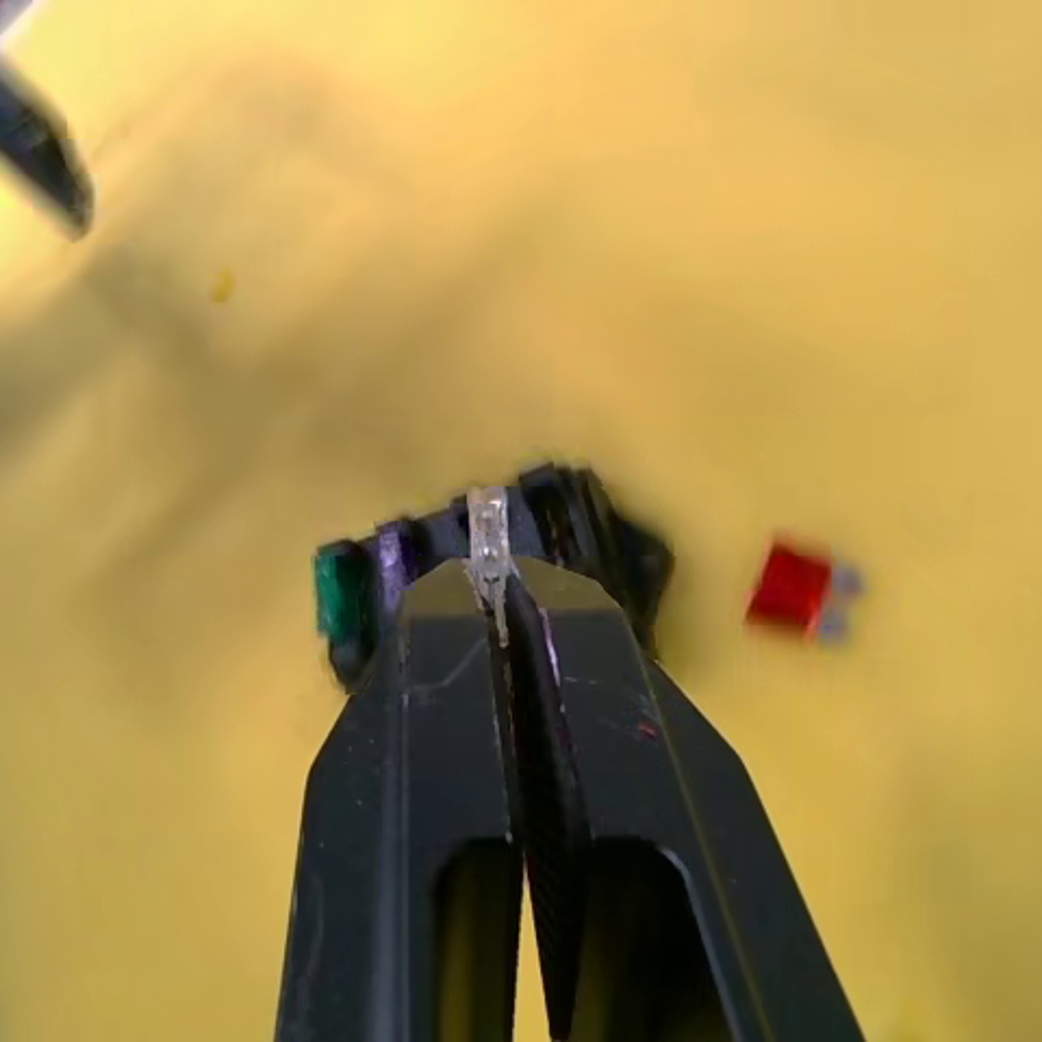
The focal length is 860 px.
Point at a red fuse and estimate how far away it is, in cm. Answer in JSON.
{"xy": [802, 591], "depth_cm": 15.7}
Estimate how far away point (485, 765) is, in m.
0.062
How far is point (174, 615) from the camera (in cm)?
23.0
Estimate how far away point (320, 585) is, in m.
0.189
